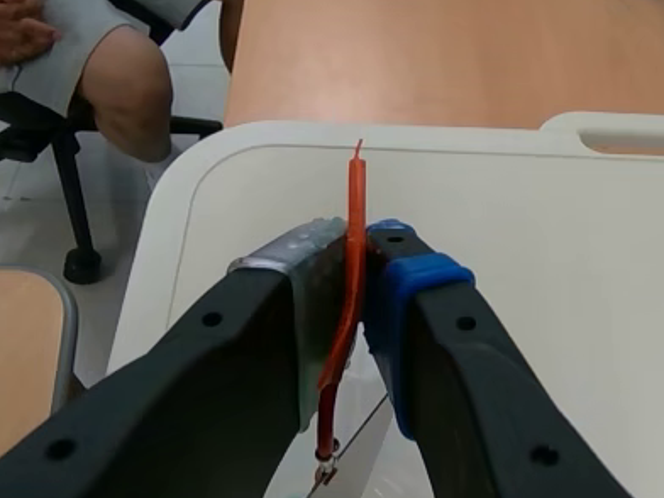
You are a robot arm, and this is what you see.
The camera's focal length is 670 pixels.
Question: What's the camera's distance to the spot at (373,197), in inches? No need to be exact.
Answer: 13 inches.

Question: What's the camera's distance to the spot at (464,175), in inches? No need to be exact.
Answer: 13 inches.

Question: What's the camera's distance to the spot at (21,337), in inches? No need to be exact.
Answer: 21 inches.

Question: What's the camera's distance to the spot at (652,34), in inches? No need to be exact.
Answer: 28 inches.

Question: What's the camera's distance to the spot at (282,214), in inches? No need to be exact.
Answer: 13 inches.

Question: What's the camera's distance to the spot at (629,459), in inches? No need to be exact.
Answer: 10 inches.

